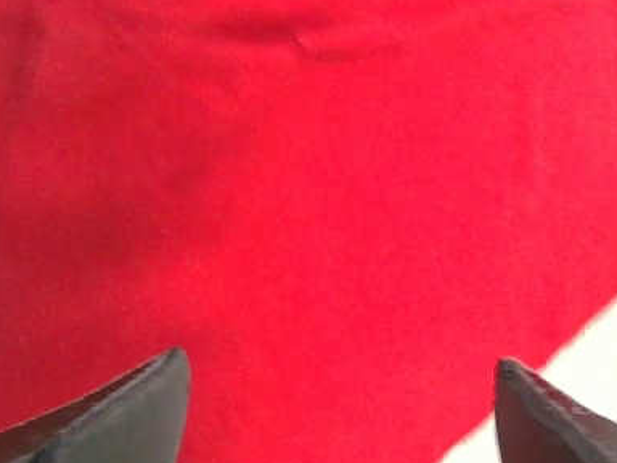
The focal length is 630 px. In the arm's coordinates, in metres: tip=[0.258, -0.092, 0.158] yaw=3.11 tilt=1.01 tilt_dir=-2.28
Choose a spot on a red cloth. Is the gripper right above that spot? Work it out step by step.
Red cloth: at (307, 145)
Spot straight below the gripper: (96, 295)
Gap right in the picture ~ 0.107 m
Gap up in the picture ~ 0.063 m
Picture right, in the arm's axes = (cos(yaw), sin(yaw)) = (cos(3.11), sin(3.11)) = (-1.000, 0.032)
Picture up, in the arm's axes = (-sin(yaw), cos(yaw)) = (-0.032, -1.000)
Move = gap right * picture right + gap up * picture up = 0.107 * (-1.000, 0.032) + 0.063 * (-0.032, -1.000) = (-0.109, -0.060) m
Target = tip + move = (0.258, -0.092) + (-0.109, -0.060) = (0.149, -0.152) m
Length of the move = sqrt((-0.109)**2 + (-0.060)**2) = 0.124 m
Lined up (within 0.02 m)? 0.124 >= 0.02, so no
